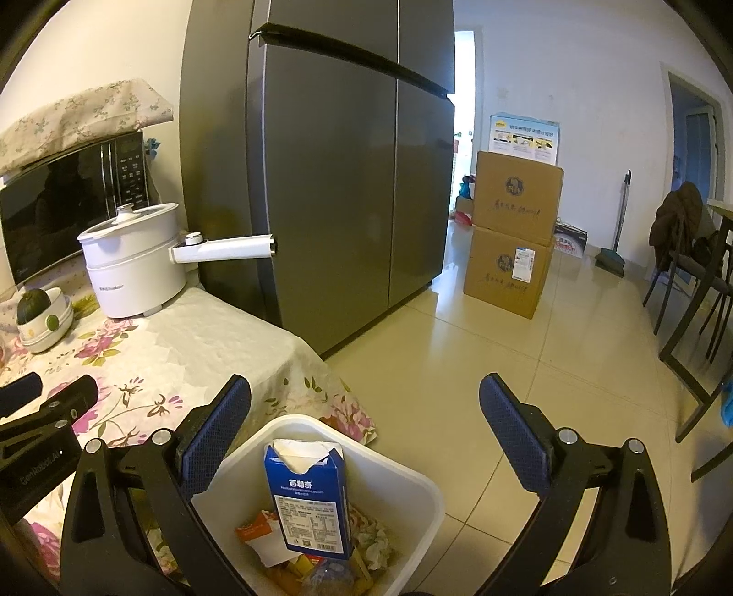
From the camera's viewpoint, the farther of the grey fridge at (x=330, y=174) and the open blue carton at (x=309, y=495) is the grey fridge.
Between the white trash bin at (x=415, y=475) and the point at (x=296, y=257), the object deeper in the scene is the point at (x=296, y=257).
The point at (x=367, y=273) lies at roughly 31 inches from the camera.
